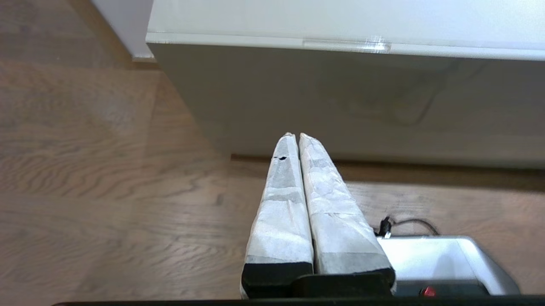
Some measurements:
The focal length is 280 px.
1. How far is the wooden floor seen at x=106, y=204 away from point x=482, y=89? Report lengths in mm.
The actual distance between the wooden floor seen at x=106, y=204 and point x=482, y=89 is close to 1051 mm.
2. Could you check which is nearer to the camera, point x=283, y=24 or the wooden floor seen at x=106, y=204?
Comparing point x=283, y=24 with the wooden floor seen at x=106, y=204, the nearer to the camera is point x=283, y=24.
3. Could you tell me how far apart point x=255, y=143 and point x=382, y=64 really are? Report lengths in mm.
distance from point x=255, y=143 to point x=382, y=64 is roughly 442 mm
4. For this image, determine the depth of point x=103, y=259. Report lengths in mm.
The picture puts point x=103, y=259 at a depth of 877 mm.
